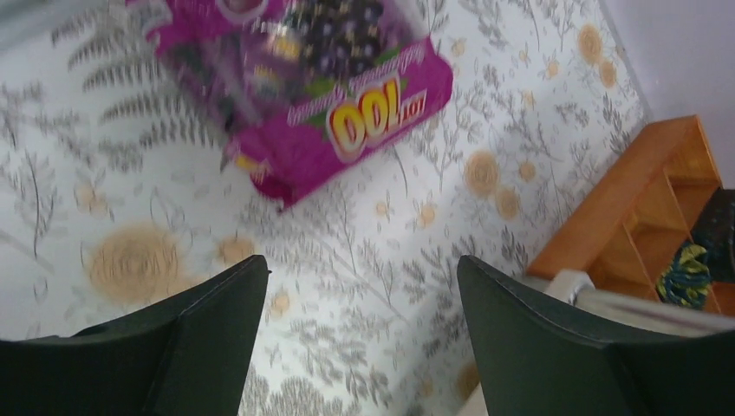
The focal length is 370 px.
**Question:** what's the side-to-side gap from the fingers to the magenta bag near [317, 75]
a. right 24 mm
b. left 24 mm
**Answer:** b

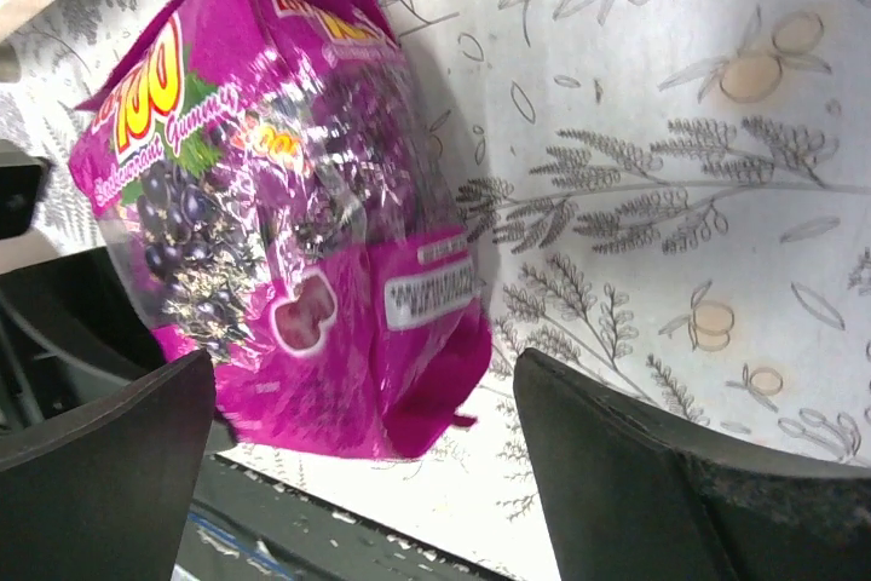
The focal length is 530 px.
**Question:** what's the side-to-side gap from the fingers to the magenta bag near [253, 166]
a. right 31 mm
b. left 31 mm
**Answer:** b

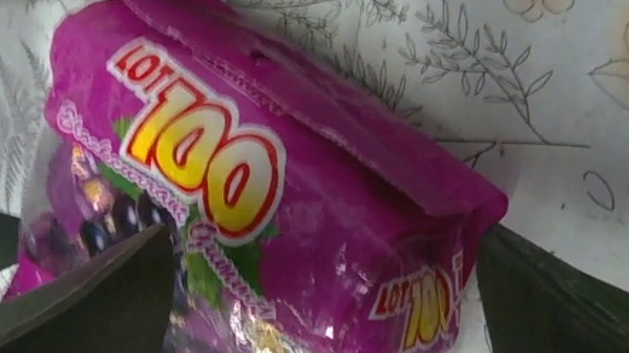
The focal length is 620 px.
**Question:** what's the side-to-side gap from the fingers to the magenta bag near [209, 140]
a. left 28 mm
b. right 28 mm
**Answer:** a

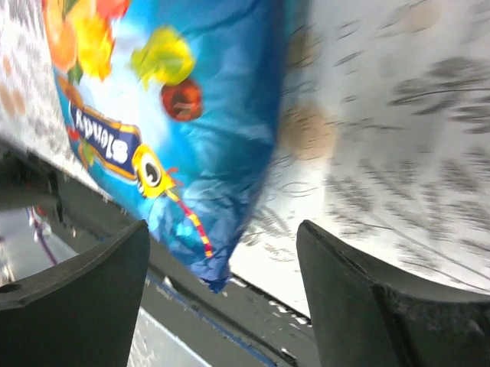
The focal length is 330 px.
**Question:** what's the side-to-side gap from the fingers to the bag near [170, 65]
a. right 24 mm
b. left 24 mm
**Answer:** b

